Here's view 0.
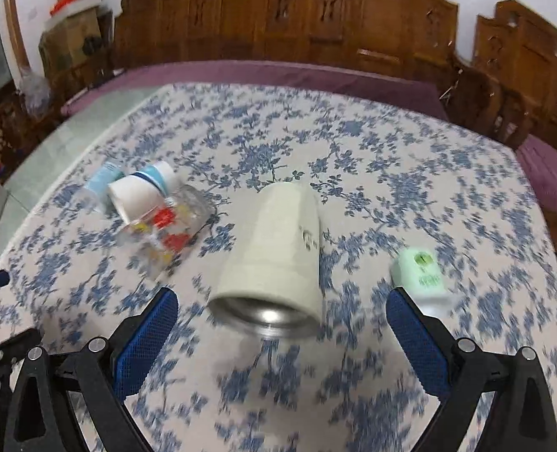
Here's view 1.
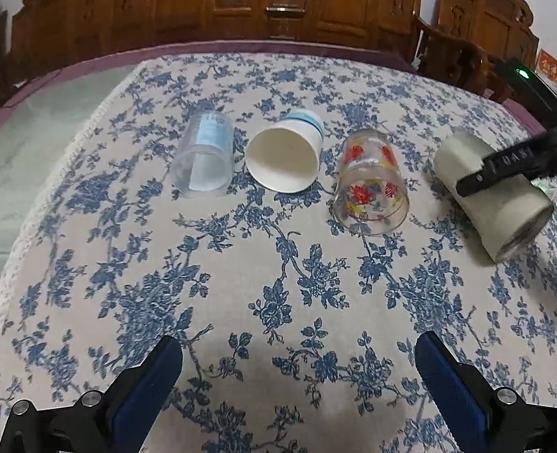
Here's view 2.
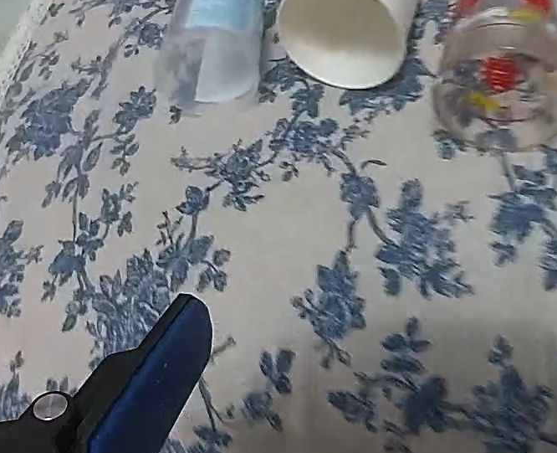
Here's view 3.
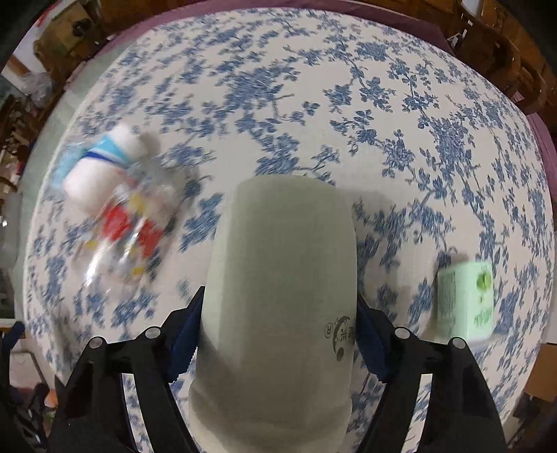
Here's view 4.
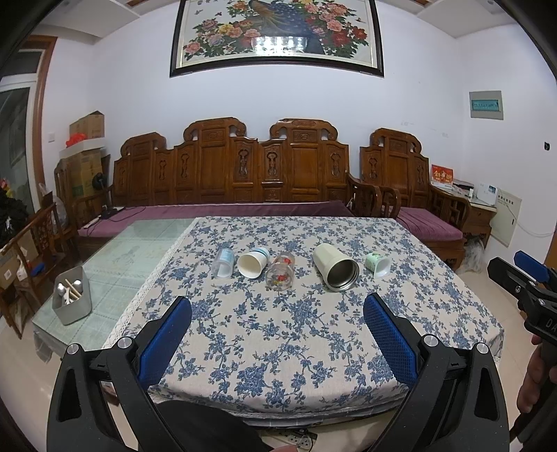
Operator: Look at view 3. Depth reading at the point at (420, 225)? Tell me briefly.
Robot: About 6.0 inches from the camera.
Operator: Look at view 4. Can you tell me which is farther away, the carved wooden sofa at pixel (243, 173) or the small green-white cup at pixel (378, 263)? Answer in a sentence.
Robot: My answer is the carved wooden sofa.
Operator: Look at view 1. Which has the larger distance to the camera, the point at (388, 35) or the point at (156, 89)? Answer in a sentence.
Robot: The farther one is the point at (388, 35).
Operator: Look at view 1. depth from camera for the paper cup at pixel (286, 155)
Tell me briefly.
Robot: About 10.5 inches from the camera.
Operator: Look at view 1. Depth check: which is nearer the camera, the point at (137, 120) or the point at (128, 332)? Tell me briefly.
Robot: the point at (128, 332)
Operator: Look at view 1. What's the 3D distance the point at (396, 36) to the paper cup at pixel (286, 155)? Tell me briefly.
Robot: Roughly 48.6 inches in a straight line.
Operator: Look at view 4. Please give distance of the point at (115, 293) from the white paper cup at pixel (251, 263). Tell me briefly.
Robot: About 16.4 inches apart.
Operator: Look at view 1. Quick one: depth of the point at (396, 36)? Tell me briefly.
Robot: Approximately 41.0 inches.
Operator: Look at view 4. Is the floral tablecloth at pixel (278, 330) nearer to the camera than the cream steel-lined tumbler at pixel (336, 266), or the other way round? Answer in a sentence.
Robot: The floral tablecloth is closer.
